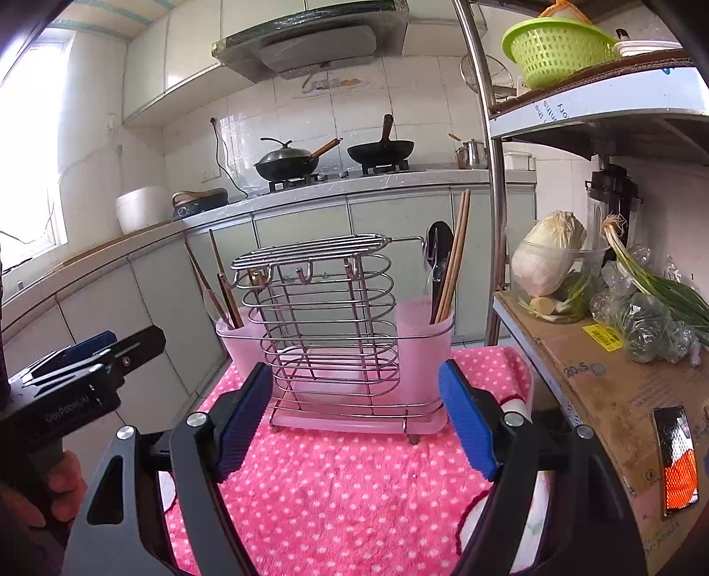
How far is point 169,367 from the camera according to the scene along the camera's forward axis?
90.3cm

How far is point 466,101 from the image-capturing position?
1203 millimetres

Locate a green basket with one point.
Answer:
(554, 48)

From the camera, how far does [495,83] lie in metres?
0.444

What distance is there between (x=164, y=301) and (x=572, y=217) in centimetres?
135.5

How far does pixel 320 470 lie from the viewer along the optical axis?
276 mm

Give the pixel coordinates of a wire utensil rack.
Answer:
[328, 319]

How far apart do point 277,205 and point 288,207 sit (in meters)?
0.045

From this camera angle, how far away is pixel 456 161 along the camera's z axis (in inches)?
53.58

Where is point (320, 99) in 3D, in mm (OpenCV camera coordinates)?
(-203, -1115, 1282)

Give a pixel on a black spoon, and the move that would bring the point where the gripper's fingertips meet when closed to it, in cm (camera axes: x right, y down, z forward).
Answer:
[439,247], offset (8.3, -8.2, 13.6)

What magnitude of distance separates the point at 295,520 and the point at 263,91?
187.3cm

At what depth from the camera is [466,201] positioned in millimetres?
224

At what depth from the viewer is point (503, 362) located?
37.2 cm

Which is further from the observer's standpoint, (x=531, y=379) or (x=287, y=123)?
(x=287, y=123)

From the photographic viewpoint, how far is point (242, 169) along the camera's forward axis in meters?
1.471

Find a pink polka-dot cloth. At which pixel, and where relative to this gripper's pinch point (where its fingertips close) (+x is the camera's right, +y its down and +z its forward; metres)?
(337, 496), offset (-0.021, 0.188, 0.110)

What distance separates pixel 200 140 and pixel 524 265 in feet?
6.257

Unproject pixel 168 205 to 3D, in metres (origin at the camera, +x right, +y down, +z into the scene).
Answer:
(-0.996, -0.461, 1.147)

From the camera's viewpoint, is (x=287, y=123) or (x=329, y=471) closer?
(x=329, y=471)

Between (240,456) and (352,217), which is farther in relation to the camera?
(352,217)
